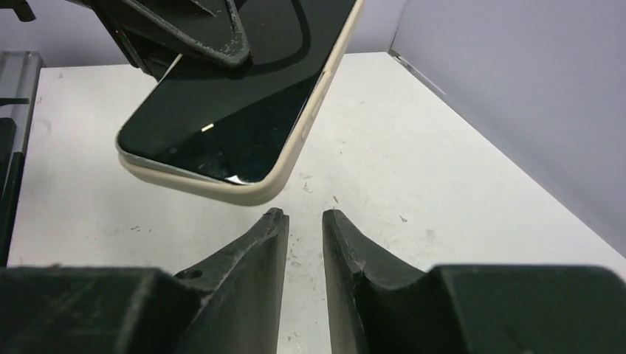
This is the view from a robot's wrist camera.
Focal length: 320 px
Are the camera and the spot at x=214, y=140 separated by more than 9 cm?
Yes

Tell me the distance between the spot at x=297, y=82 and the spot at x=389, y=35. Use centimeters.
77.2

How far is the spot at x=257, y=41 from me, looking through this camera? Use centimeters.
15.5

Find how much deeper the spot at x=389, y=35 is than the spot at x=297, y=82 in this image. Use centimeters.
67.1

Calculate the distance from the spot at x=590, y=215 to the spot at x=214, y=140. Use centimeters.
60.7

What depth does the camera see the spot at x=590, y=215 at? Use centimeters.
49.6

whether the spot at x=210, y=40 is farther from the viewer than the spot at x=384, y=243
No

